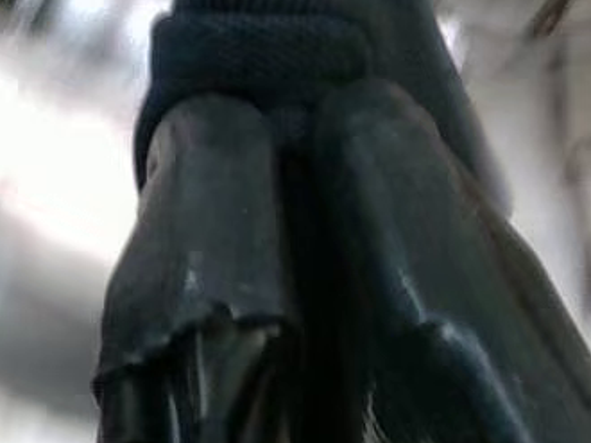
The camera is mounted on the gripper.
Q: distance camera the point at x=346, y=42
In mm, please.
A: The camera is 89 mm from the point at x=346, y=42.
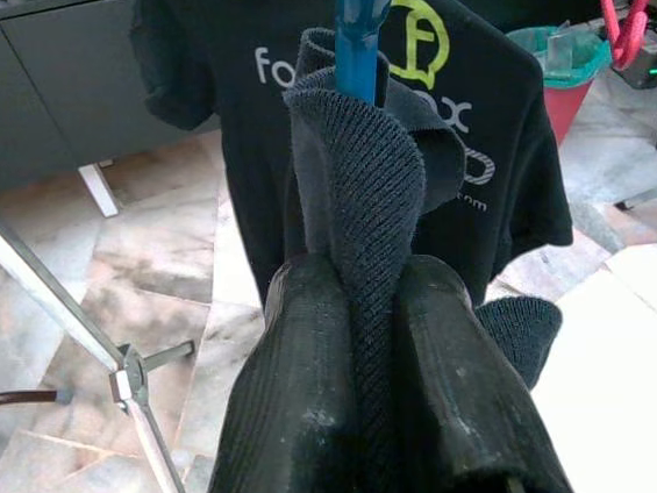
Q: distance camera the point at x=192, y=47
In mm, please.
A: The camera is 444 mm from the point at x=192, y=47.
